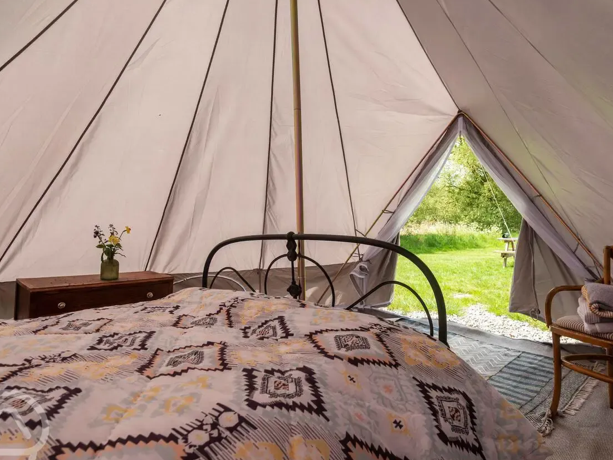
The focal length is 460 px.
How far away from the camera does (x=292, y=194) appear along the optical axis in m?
3.48

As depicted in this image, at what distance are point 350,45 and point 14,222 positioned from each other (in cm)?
224

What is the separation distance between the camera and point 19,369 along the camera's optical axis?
3.45ft

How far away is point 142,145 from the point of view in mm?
2892

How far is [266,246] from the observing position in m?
3.68

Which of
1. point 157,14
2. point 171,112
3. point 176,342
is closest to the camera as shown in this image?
point 176,342

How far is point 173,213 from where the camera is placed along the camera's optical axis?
10.6ft

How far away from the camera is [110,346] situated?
125cm

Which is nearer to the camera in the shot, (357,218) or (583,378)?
(583,378)

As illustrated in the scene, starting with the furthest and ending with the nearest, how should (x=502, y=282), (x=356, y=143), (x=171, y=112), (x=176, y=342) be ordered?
(x=502, y=282) > (x=356, y=143) > (x=171, y=112) > (x=176, y=342)

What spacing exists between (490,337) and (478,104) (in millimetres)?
2080

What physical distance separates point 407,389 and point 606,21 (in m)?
1.61

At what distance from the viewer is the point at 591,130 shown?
2242 millimetres

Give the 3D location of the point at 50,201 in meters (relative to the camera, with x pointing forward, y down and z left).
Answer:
(2.77, -0.17, 1.49)

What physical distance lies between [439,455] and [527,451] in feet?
0.97

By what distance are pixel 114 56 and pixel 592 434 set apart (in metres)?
3.11

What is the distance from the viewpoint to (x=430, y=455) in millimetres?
909

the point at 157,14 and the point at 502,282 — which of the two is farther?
the point at 502,282

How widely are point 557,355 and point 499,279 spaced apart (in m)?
4.97

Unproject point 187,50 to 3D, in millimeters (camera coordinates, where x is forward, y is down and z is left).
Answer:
(2681, -1037, 681)

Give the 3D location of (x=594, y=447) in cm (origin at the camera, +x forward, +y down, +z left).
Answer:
(204, 101, -135)

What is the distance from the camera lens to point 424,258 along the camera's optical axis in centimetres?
815

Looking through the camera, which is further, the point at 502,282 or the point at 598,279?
the point at 502,282
